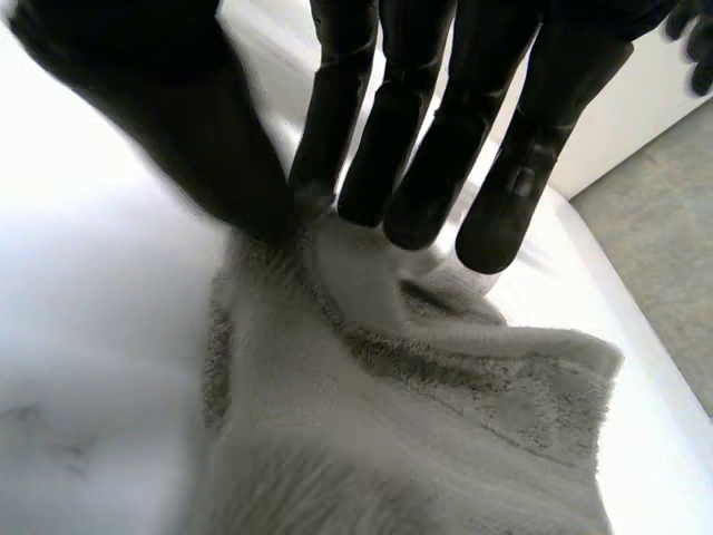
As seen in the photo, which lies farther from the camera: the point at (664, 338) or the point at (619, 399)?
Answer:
the point at (664, 338)
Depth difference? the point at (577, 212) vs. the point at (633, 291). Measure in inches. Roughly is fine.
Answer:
around 5 in
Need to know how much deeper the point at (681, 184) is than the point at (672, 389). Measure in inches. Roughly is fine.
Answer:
around 6 in
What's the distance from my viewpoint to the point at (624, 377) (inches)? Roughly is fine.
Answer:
around 17 in
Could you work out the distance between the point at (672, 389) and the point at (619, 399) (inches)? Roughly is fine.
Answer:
around 7 in
